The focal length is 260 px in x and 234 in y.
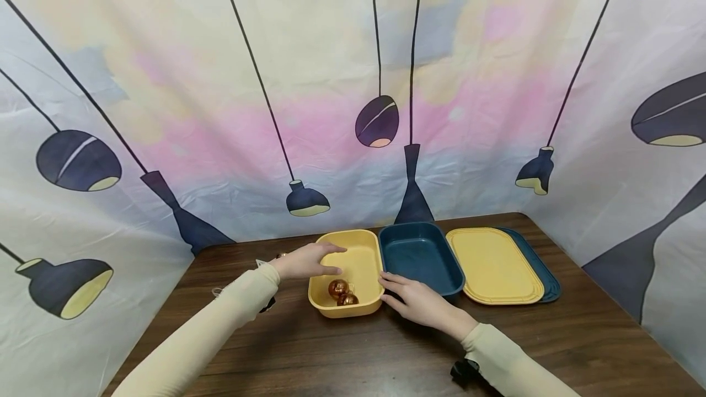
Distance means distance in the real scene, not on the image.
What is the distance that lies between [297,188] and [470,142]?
440mm

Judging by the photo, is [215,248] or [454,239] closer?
[454,239]

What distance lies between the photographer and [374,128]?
1.896ft

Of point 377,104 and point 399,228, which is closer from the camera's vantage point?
point 377,104

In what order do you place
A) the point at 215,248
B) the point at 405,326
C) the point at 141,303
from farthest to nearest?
the point at 215,248 > the point at 141,303 > the point at 405,326

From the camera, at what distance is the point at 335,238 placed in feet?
2.281

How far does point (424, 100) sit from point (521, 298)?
0.501 metres

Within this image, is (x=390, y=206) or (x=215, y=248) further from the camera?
(x=215, y=248)

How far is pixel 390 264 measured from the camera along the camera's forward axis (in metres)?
0.676

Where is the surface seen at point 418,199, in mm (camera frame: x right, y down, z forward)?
(161, 5, 734)

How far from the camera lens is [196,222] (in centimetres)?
70.4

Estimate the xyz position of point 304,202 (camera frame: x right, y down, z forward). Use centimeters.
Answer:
(-15.2, 1.4, 69.4)

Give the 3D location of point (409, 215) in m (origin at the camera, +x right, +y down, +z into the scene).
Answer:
(0.145, 0.060, 0.777)

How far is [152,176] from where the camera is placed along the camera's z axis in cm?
57.7

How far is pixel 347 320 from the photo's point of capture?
1.809 feet

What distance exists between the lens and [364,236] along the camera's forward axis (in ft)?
2.302

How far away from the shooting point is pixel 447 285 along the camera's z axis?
0.585 metres

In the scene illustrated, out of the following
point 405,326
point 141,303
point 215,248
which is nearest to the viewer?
point 405,326

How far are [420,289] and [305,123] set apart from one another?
429 mm

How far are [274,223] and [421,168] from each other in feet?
1.466

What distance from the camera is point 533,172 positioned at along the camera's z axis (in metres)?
0.666

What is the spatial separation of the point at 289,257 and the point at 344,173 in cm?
27.1

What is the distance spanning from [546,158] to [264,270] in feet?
2.224
